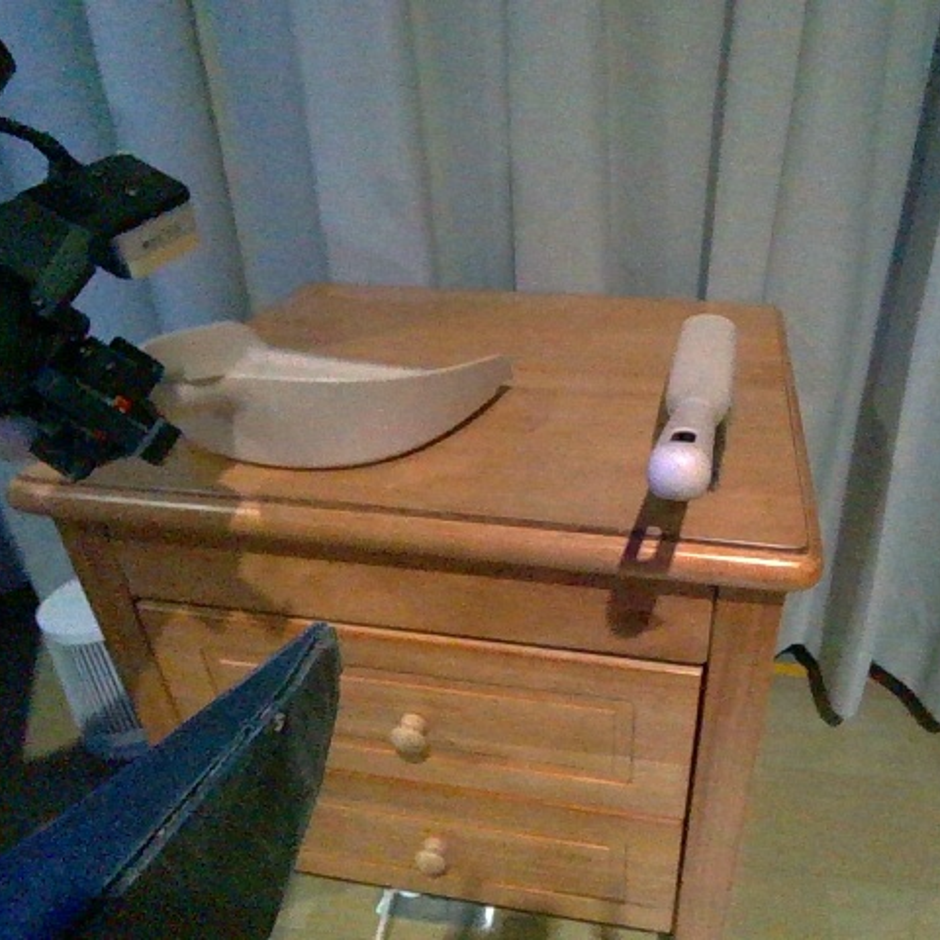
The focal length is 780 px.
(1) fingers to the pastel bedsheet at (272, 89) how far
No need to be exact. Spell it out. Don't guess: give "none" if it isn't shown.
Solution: none
